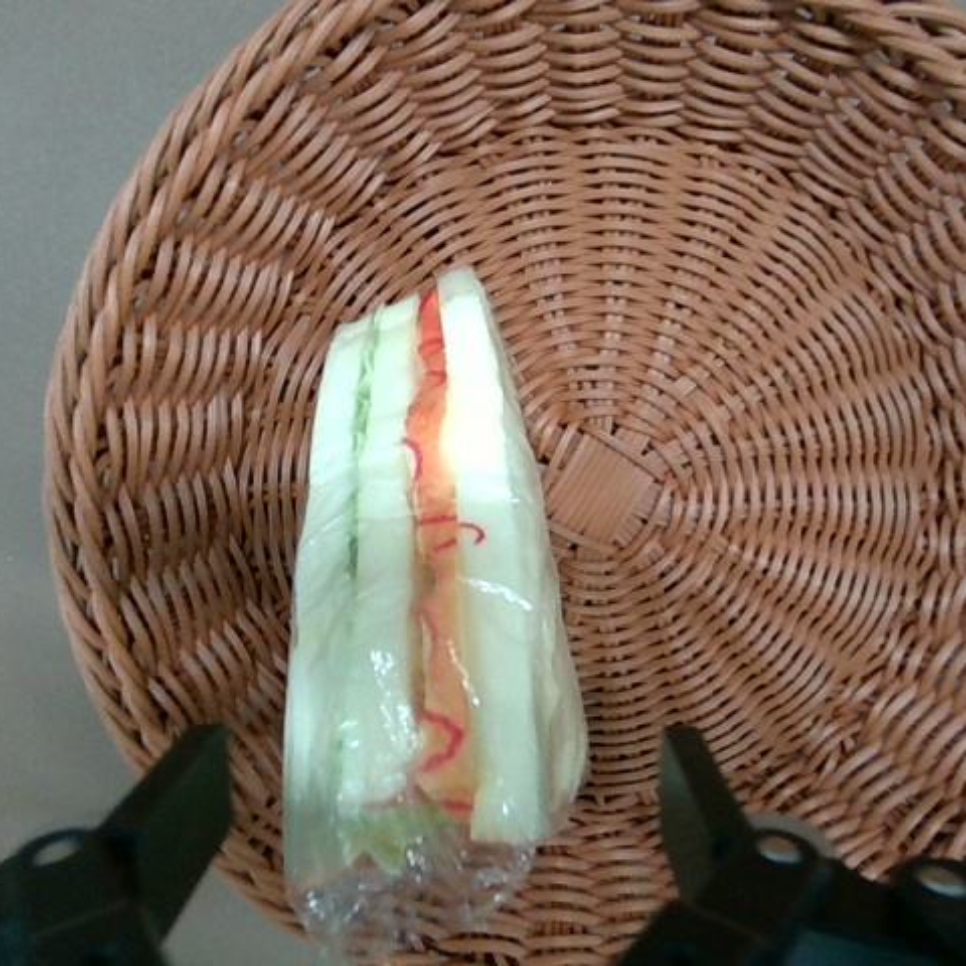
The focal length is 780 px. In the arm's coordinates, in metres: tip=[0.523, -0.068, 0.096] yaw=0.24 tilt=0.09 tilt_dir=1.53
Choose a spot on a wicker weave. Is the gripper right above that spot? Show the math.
Wicker weave: pixel (826, 401)
Going straight down, the gripper lands at: (450, 743)
Error right in the picture ≈ 0.111 m
Error up in the picture ≈ 0.072 m
Picture right, in the arm's axes = (cos(yaw), sin(yaw)) = (cos(0.24), sin(0.24)) = (0.971, 0.238)
Picture up, in the arm's axes = (-sin(yaw), cos(yaw)) = (-0.238, 0.971)
Move = error right × picture right + error up × picture up = 0.111 × (0.971, 0.238) + 0.072 × (-0.238, 0.971) = (0.091, 0.096) m
Target = tip + move = (0.523, -0.068) + (0.091, 0.096) = (0.614, 0.028) m
Distance to move = √(0.091² + 0.096²) = 0.132 m
Lined up (within 0.02 m)? 0.132 ≥ 0.02, so no
